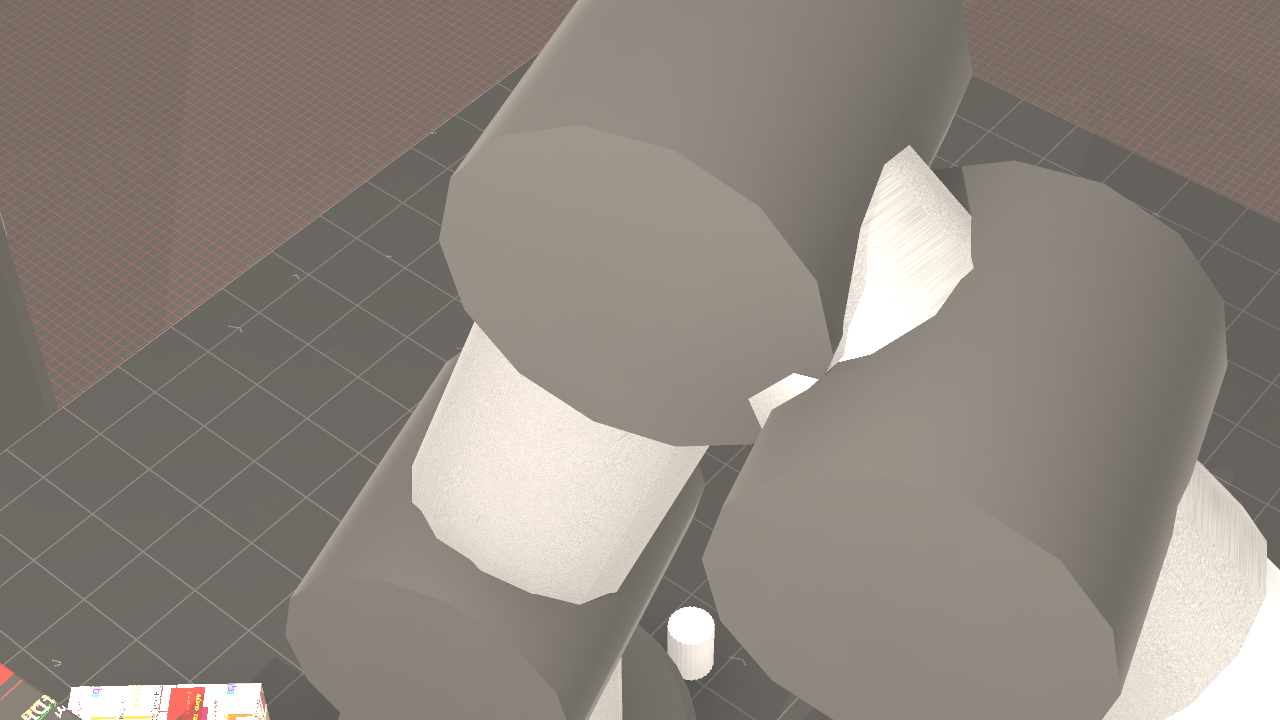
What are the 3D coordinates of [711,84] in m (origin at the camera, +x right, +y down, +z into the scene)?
(0.016, -0.063, 0.490)

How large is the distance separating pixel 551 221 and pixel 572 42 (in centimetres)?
4.4

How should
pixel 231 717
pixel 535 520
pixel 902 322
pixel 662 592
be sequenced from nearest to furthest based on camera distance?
pixel 902 322
pixel 535 520
pixel 231 717
pixel 662 592

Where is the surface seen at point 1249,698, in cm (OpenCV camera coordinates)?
(15.3, 8.5, 54.1)

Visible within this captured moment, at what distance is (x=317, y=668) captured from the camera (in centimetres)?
70.4

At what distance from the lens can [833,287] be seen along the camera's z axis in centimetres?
49.5

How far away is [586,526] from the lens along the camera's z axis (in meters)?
0.625

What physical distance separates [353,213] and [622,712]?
336mm

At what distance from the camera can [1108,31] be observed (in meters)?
2.452

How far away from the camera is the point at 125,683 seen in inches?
33.40

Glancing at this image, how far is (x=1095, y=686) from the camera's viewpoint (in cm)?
49.0

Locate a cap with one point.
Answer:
(691, 642)

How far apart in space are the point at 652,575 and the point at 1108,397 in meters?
0.244

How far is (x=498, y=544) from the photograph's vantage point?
2.100ft

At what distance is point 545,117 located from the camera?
1.610 feet

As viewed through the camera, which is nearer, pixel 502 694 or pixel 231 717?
pixel 502 694

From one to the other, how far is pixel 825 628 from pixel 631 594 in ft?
0.607

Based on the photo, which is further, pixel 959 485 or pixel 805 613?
pixel 805 613
